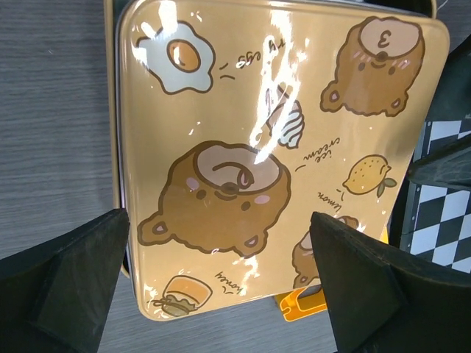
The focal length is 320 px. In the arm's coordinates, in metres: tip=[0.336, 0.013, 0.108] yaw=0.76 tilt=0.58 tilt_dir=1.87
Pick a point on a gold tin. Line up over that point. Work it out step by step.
Gold tin: pixel (277, 90)
Going straight down, the gripper lands at: (204, 195)
Gap right in the image ≈ 0.037 m
Gap up in the image ≈ 0.055 m
Image right, in the arm's axes = (cos(yaw), sin(yaw)) = (cos(0.76), sin(0.76)) = (0.725, 0.689)
Image up, in the arm's axes = (-sin(yaw), cos(yaw)) = (-0.689, 0.725)
Move = gap right * image right + gap up * image up = 0.037 * (0.725, 0.689) + 0.055 * (-0.689, 0.725) = (-0.011, 0.065) m
Goal = tip + move = (0.336, 0.013) + (-0.011, 0.065) = (0.325, 0.078) m
Distance to move = sqrt((-0.011)^2 + 0.065^2) = 0.066 m
Already lined up (within 0.02 m)? 0.066 >= 0.02, so no
